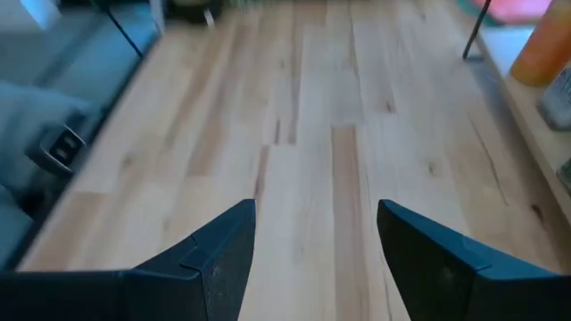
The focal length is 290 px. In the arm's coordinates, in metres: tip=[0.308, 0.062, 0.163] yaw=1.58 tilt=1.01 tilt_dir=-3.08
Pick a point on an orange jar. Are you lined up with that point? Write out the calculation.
Orange jar: at (544, 45)
Spot straight below the gripper: (318, 306)
Error right in the image ≈ 0.250 m
Error up in the image ≈ 0.233 m
Image right, in the arm's axes = (cos(yaw), sin(yaw)) = (cos(1.58), sin(1.58)) = (-0.009, 1.000)
Image up, in the arm's axes = (-sin(yaw), cos(yaw)) = (-1.000, -0.009)
Move = error right · image right + error up · image up = 0.250 · (-0.009, 1.000) + 0.233 · (-1.000, -0.009) = (-0.235, 0.248) m
Target = tip + move = (0.308, 0.062) + (-0.235, 0.248) = (0.073, 0.310) m
Distance to move = √((-0.235)² + 0.248²) = 0.342 m
Lined up (within 0.02 m)? 0.342 ≥ 0.02, so no
